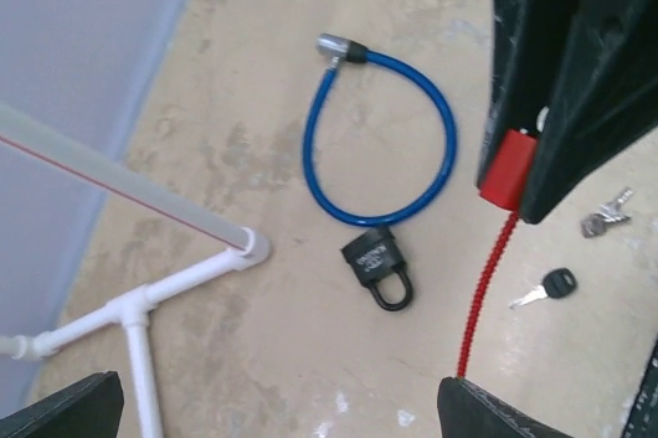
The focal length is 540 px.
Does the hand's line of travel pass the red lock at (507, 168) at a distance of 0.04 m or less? Nope.
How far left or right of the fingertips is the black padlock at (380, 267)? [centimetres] Something like 8.6 cm right.
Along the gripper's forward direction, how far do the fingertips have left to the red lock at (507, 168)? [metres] Approx. 0.107 m.
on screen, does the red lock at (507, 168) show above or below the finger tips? In the picture, the red lock at (507, 168) is above the finger tips.
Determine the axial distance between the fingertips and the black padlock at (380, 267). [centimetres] The black padlock at (380, 267): 30.9 cm.
